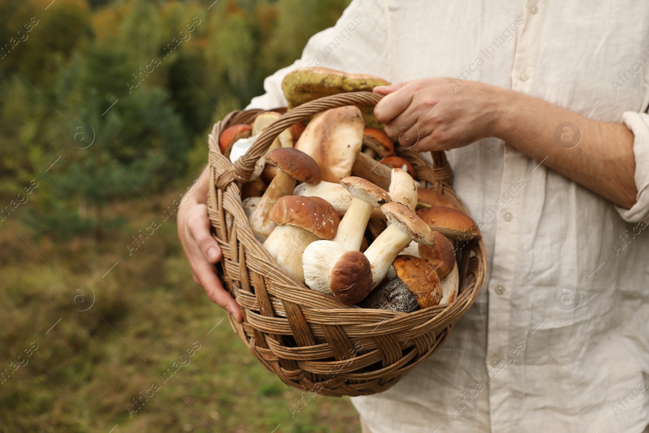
What's the span of the pile of mushrooms along its longest direction?
[1] 31.6 cm
[2] 47.5 cm
[3] 71.5 cm
1
Tell me: the wicker basket or the porcini mushroom at (282,185), which is nearer the camera?
[1] the wicker basket
[2] the porcini mushroom
1
Looking at the wicker basket, how wide is it?
[1] 60.1 cm
[2] 33.2 cm
[3] 196.9 cm
[4] 108.8 cm
2
The porcini mushroom at (282,185) — real length?
[1] 11.1 cm
[2] 2.7 cm
[3] 5.5 cm
[4] 1.3 cm
1
